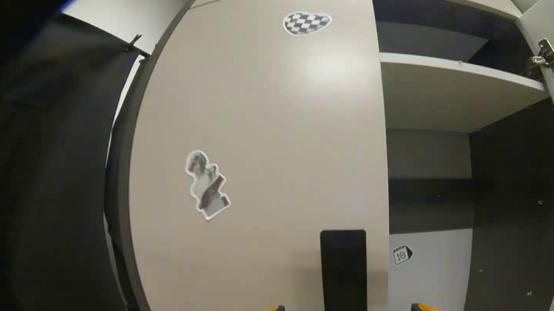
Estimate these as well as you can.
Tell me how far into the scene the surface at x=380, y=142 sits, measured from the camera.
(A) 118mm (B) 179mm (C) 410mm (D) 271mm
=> (B)
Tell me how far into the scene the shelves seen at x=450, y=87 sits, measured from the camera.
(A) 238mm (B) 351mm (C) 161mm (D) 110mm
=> (A)
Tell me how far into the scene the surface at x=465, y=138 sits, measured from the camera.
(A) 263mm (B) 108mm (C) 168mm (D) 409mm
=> (D)
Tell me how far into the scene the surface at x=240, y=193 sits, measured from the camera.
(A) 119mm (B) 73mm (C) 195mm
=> (C)
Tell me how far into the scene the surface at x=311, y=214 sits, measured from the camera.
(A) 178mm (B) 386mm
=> (A)
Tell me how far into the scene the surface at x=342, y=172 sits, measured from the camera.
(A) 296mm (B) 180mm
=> (B)
